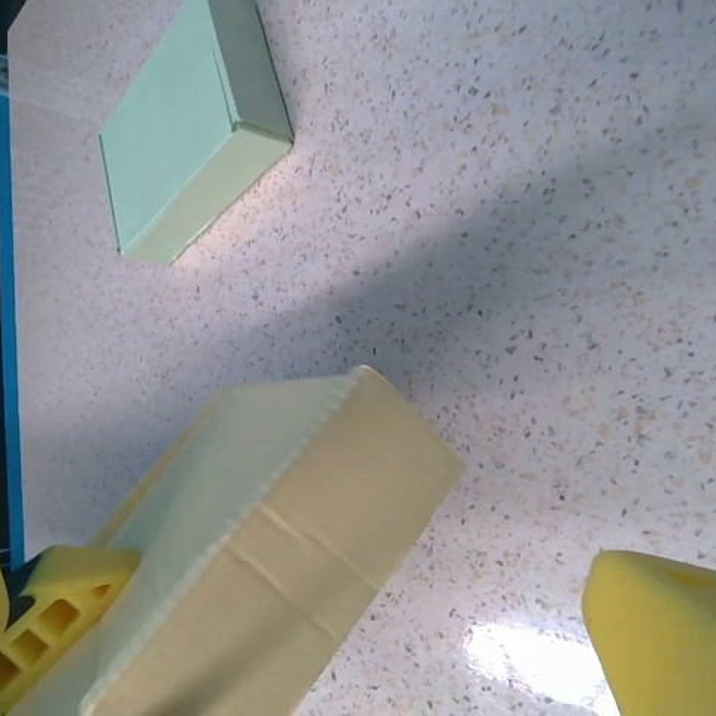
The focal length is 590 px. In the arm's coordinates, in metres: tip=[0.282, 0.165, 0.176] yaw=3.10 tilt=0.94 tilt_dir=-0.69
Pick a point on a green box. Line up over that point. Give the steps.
Green box: pixel (197, 127)
Where the gripper would land: (641, 475)
Offset right in the picture ≈ -0.208 m
Offset up in the picture ≈ 0.184 m
Picture right, in the arm's axes = (cos(yaw), sin(yaw)) = (cos(3.10), sin(3.10)) = (-0.999, 0.042)
Picture up, in the arm's axes = (-sin(yaw), cos(yaw)) = (-0.042, -0.999)
Move = offset right × picture right + offset up × picture up = -0.208 × (-0.999, 0.042) + 0.184 × (-0.042, -0.999) = (0.200, -0.193) m
Goal = tip + move = (0.282, 0.165) + (0.200, -0.193) = (0.482, -0.028) m
Distance to move = √(0.200² + (-0.193)²) = 0.278 m
Lined up before the move (within 0.02 m)? 0.278 ≥ 0.02, so no
